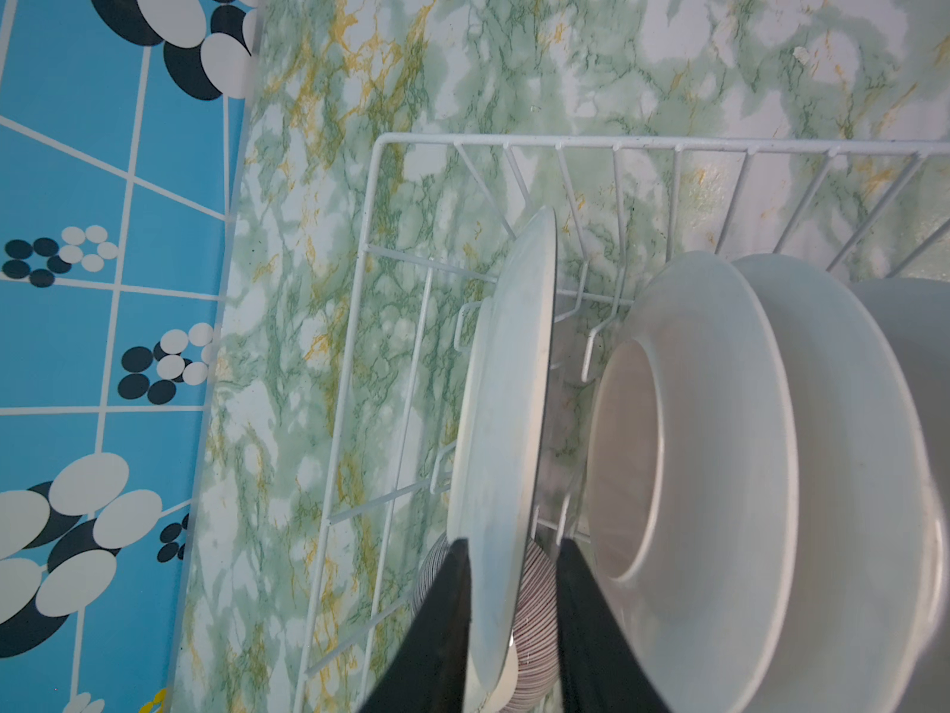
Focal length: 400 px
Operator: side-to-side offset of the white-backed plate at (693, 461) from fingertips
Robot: Right by 0.061 meters.
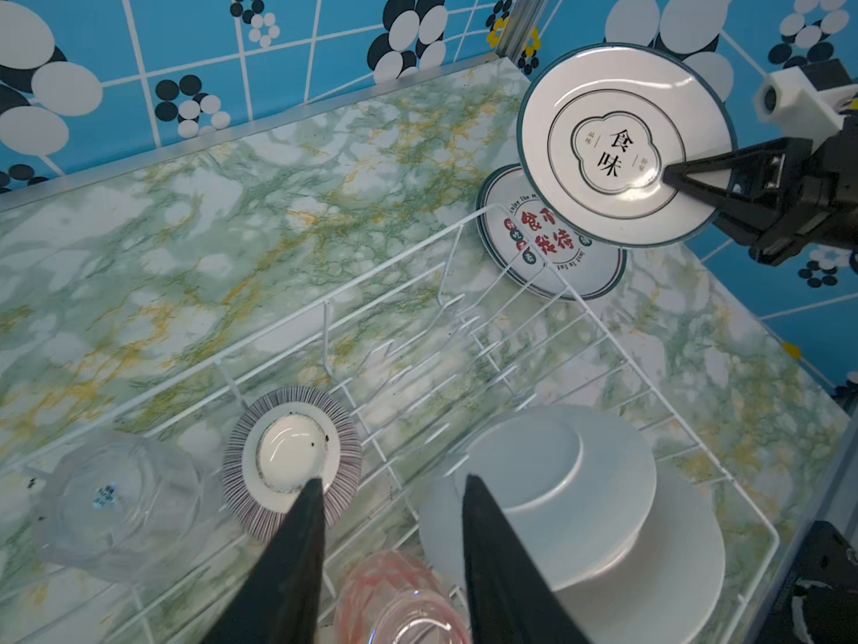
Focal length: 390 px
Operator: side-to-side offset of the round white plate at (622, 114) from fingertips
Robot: Right by 0.204 meters.
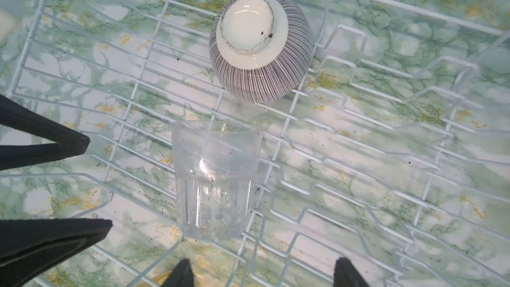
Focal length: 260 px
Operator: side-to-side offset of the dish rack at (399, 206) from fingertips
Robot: Right by 0.144 meters.
